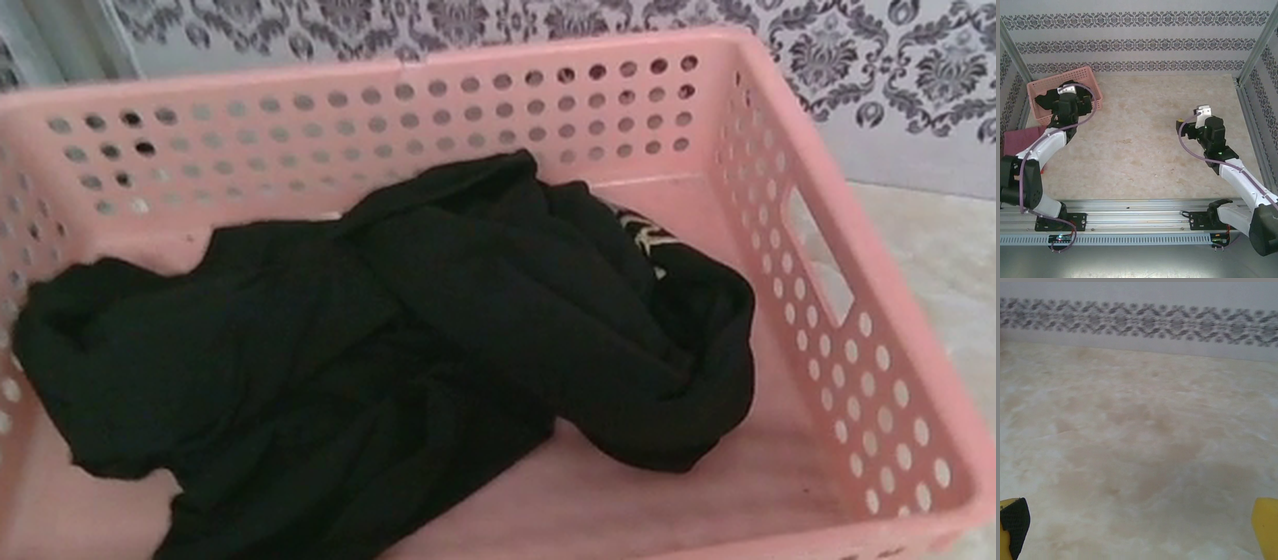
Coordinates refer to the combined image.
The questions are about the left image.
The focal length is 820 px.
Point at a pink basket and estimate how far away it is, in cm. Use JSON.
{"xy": [868, 383], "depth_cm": 28.7}
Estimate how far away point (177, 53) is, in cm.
45.2
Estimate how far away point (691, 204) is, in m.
0.410
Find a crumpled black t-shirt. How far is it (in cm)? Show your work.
Position in the image: (401, 362)
Edges: (90, 472), (699, 253)
Size in the image = √((699 − 90)² + (472 − 253)²) = 647 px
Actual size ≈ 23.8 cm
Distance from the camera = focal length × actual size / size in the image = 820 × 23.8 / 647 = 30.2 cm
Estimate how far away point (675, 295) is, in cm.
32.5
